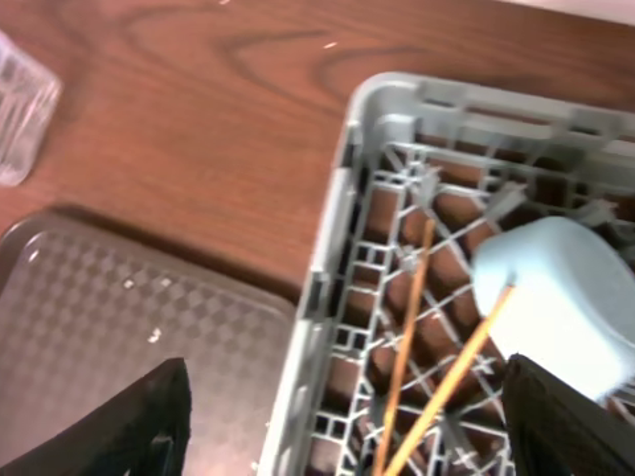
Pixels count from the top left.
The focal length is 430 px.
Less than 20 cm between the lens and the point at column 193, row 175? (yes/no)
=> No.
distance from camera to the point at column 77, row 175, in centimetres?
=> Approximately 41.4 cm.
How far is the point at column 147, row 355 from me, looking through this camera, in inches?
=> Approximately 14.6 in.
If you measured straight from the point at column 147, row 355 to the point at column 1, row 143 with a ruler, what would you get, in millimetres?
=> Approximately 220 mm.
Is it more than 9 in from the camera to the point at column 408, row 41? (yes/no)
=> Yes.
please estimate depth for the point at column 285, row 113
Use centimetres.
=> Approximately 38.8 cm.
